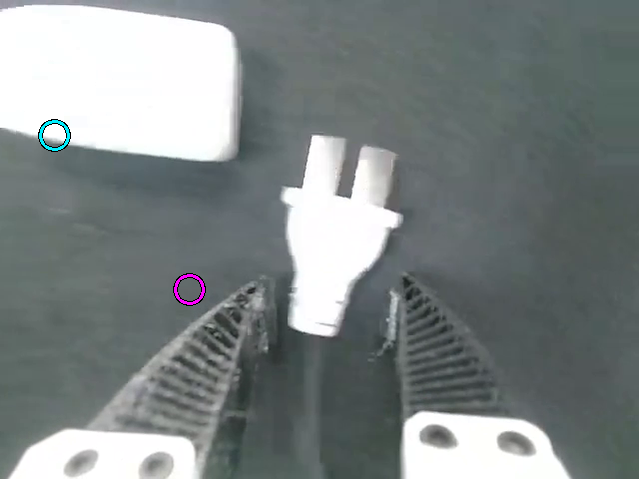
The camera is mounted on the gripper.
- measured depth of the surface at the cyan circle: 4 in
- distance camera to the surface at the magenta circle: 5 in
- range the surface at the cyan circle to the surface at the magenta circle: 2 in
